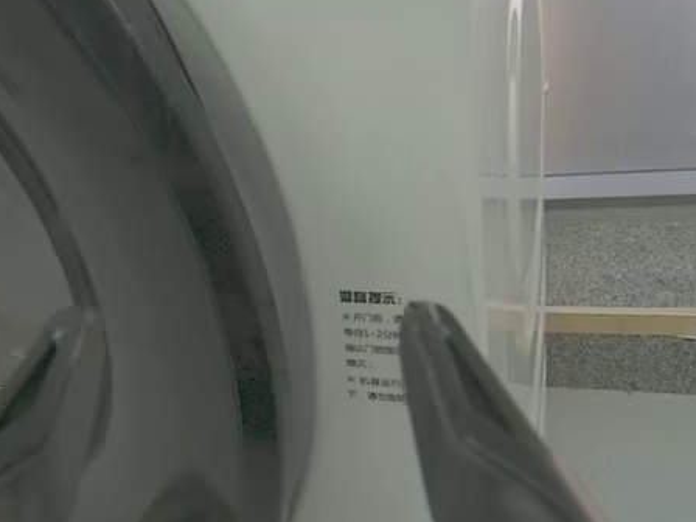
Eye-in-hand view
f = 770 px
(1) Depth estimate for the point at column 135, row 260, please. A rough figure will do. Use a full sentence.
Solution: Looking through the camera, the point at column 135, row 260 is about 26 centimetres away.
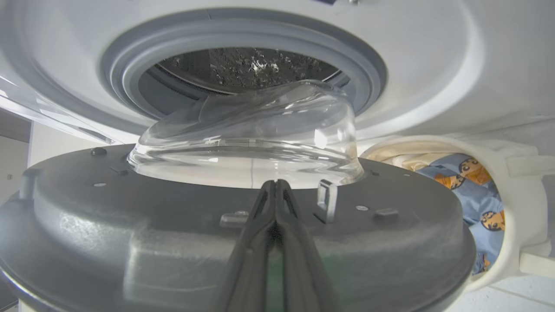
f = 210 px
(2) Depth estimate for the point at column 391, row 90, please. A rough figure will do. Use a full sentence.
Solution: Looking through the camera, the point at column 391, row 90 is about 19 centimetres away.
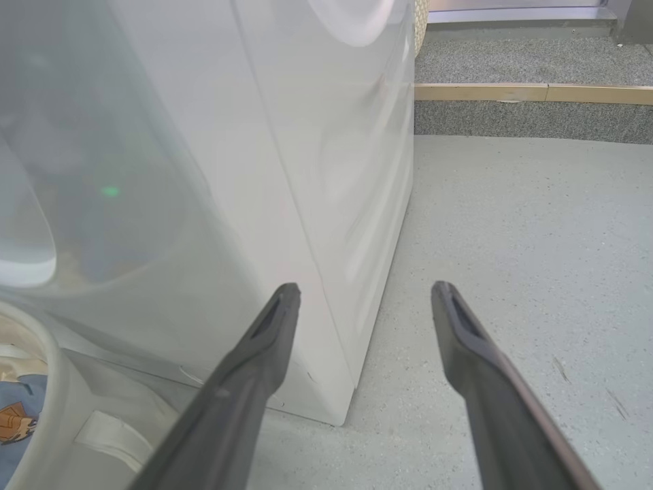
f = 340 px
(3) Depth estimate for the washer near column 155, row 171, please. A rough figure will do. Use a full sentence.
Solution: Looking through the camera, the washer near column 155, row 171 is about 12 centimetres away.
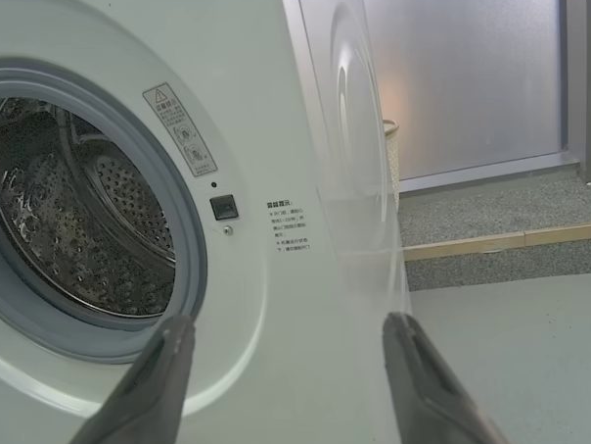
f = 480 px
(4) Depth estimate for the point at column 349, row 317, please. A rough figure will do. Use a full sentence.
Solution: Looking through the camera, the point at column 349, row 317 is about 44 centimetres away.
